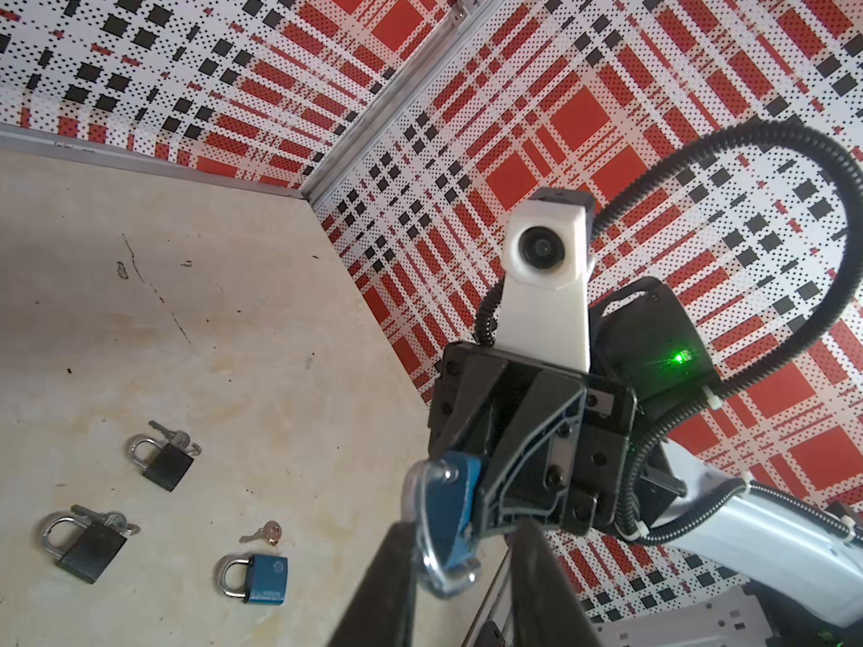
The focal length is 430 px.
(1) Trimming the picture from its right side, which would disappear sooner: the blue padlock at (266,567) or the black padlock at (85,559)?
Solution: the blue padlock
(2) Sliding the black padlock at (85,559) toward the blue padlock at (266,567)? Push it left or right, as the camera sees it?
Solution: right
